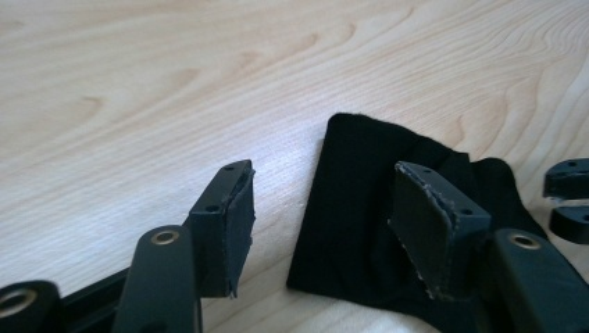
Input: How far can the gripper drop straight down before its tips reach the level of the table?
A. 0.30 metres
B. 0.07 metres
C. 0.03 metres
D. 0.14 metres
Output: C.
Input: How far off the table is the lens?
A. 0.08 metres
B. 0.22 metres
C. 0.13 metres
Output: C.
